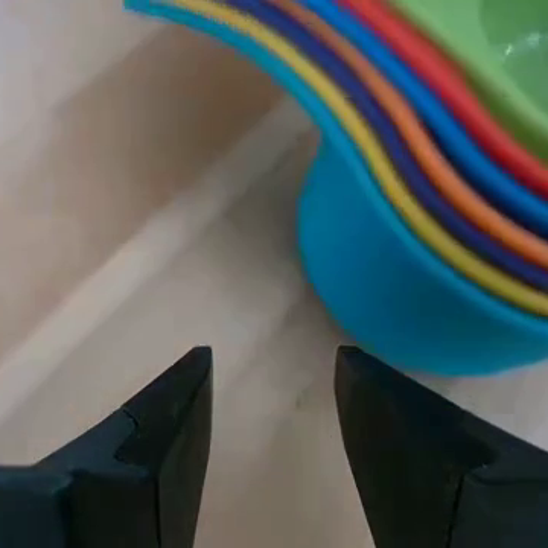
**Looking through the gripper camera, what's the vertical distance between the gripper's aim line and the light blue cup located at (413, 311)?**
up by 0.013 m

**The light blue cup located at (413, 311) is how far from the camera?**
0.106 m

